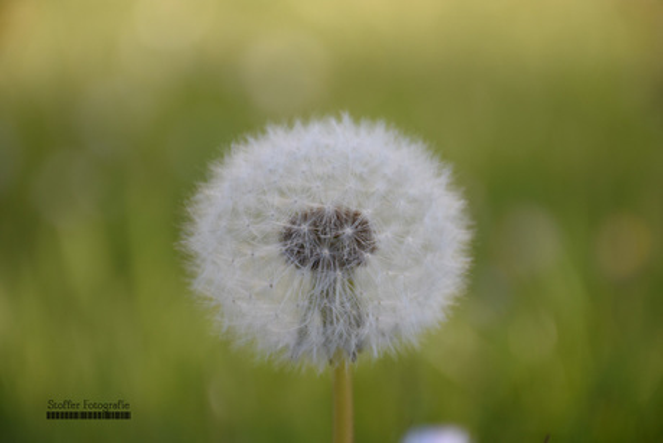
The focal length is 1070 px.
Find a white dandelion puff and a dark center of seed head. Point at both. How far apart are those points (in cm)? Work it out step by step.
White dandelion puff: pixel (329, 240), depth ≈ 16.5 cm
Dark center of seed head: pixel (327, 240), depth ≈ 16.5 cm
Offset across the image ≈ 0.0 cm
Depth offset = 16.5 - 16.5 = 0.0 cm
Straight-line distance = sqrt(offset across the image^2 + depth offset^2) = sqrt(0.0^2 + 0.0^2) = 0.0 cm
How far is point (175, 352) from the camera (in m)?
0.225
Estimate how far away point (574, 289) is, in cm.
22.3
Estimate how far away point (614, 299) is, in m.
0.231
